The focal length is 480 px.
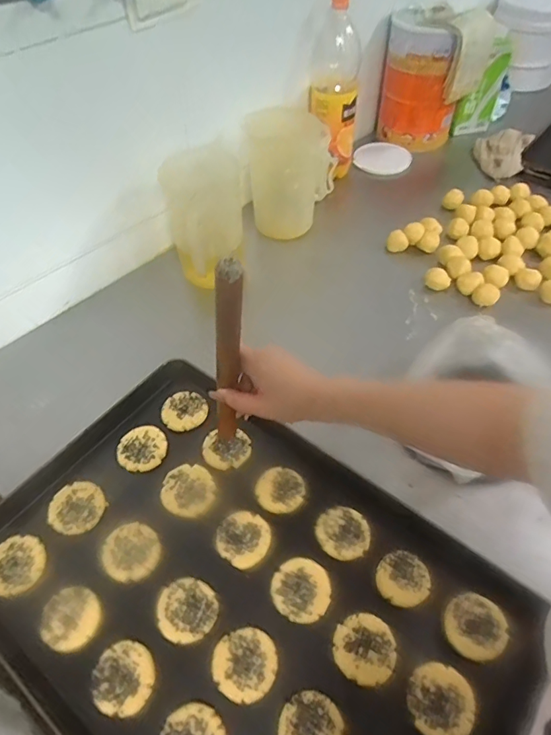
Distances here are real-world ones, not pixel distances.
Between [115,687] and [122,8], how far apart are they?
0.826m

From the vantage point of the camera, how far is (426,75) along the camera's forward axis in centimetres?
102.0

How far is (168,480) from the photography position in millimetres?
623

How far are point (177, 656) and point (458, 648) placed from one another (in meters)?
0.301

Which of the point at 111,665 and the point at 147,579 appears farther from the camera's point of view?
the point at 147,579

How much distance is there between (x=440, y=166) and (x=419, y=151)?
0.077 metres

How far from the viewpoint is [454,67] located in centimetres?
100.4

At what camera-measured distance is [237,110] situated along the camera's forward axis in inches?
36.91

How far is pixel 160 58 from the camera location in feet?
2.418

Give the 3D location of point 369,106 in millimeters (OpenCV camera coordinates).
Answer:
(229, -635, 1164)

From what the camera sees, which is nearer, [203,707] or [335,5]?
[203,707]

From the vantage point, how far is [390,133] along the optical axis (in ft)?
3.833

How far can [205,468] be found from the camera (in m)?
0.624

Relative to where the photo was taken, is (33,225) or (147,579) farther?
(33,225)

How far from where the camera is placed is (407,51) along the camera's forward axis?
1.031 metres

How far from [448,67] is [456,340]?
662 millimetres

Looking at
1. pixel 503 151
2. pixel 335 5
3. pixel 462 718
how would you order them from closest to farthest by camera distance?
pixel 462 718 < pixel 335 5 < pixel 503 151

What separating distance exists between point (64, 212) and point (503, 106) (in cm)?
112.0

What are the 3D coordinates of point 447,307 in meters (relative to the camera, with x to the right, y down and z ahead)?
(0.294, -0.102, 0.817)

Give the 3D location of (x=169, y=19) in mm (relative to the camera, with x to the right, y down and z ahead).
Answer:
(-155, -507, 698)

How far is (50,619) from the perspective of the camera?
1.736ft

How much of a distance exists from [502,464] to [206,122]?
788 millimetres

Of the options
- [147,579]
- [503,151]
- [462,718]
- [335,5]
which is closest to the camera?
[462,718]
